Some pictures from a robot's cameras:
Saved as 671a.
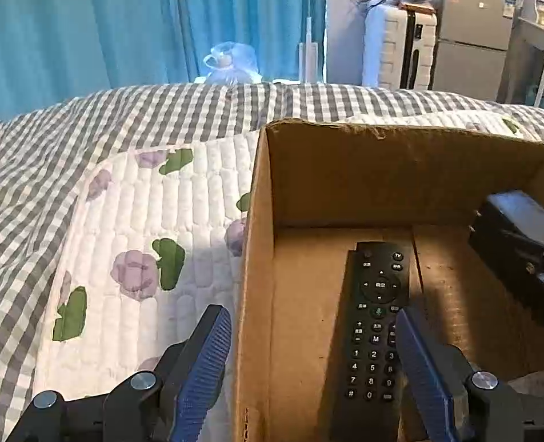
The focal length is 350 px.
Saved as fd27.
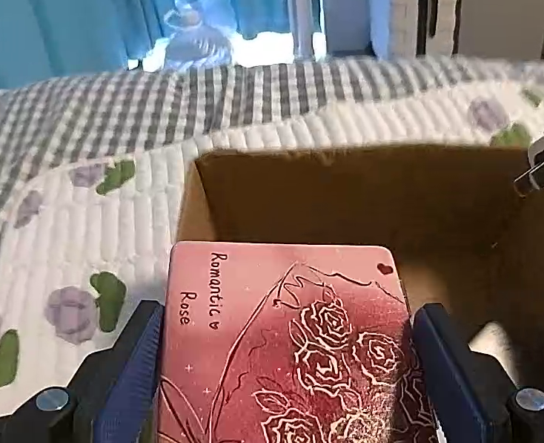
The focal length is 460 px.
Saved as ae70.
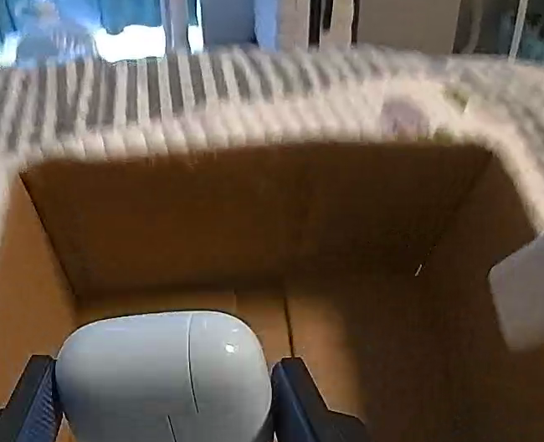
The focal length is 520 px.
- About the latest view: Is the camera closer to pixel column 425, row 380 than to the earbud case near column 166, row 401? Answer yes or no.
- No.
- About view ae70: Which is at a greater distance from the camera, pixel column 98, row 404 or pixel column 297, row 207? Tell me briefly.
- It would be pixel column 297, row 207.
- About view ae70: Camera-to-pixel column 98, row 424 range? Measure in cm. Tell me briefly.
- Estimated at 9.4 centimetres.
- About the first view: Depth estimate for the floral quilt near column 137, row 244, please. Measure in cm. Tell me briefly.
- The camera is 28.0 centimetres from the floral quilt near column 137, row 244.
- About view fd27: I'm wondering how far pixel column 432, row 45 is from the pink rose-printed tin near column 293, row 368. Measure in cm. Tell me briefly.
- I'd say 172.9 centimetres.
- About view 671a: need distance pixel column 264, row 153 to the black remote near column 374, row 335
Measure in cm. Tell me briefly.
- roughly 13.8 centimetres
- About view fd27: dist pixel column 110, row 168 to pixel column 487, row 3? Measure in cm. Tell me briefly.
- approx 161.9 centimetres
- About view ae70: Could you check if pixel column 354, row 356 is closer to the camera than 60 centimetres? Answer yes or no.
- Yes.
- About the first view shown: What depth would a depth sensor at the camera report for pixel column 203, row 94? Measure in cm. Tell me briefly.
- Close to 44.7 centimetres.
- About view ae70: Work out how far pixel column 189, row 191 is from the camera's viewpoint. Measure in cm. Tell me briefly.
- 20.8 centimetres from the camera.
